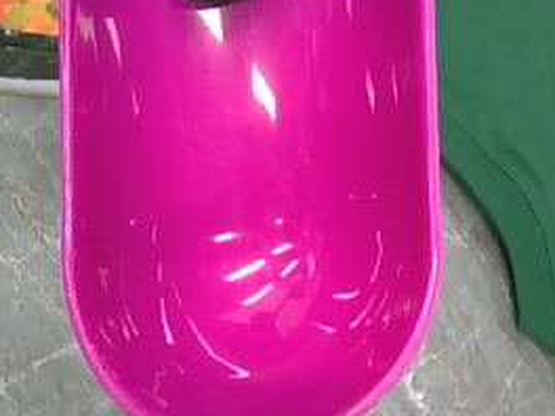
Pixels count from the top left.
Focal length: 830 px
In the real scene, the surface at (13, 358) and the surface at (242, 127) are separated by 22 cm, point to point.
Of the surface at (364, 127) and the surface at (539, 305), the more distant from the viewpoint is the surface at (539, 305).
Seen from the camera, the surface at (114, 215) lies at a depth of 14 cm.
The Euclidean distance from the surface at (364, 127) to the surface at (114, 215) measures 4 cm.
In the real scene, the surface at (316, 337) and the surface at (539, 305) are separated by 36 cm, point to point.
